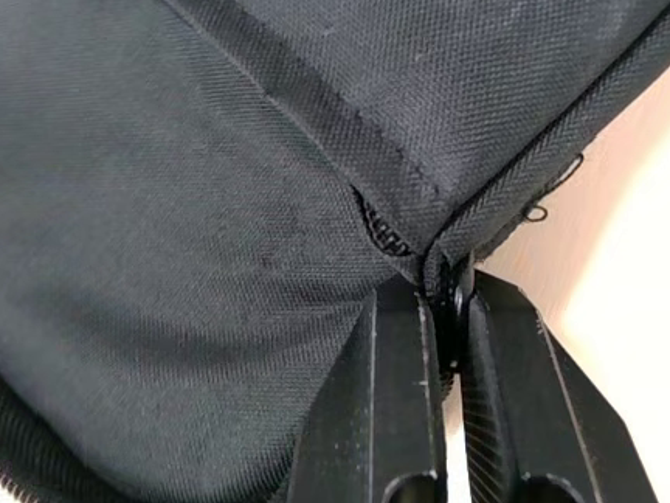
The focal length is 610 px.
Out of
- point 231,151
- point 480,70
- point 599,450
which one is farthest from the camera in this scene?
point 231,151

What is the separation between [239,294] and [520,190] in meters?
0.058

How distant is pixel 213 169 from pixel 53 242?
53 mm

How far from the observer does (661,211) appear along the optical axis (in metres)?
0.108

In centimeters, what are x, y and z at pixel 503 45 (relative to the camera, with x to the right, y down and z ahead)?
(2.5, -3.1, 8.9)

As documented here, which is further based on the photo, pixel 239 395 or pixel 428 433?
pixel 239 395

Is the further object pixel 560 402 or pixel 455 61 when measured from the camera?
pixel 455 61

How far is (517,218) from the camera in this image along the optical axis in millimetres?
90

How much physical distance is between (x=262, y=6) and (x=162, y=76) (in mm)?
31

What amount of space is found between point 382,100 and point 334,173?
0.017m

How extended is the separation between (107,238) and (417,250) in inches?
3.21

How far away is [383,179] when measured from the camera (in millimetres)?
95

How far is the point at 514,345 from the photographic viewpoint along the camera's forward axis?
0.071 meters

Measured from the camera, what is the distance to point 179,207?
0.129 m

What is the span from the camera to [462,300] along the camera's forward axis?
0.263ft

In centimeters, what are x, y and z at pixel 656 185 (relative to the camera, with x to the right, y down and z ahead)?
(6.0, -1.2, 10.7)

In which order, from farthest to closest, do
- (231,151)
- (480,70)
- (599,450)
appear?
(231,151), (480,70), (599,450)

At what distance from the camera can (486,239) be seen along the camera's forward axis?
8.7 centimetres

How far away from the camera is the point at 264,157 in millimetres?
118

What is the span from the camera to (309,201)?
112 mm

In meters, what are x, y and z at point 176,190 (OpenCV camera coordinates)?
(-0.033, -0.013, 0.130)

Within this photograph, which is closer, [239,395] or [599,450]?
[599,450]

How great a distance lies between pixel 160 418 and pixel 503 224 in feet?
0.262
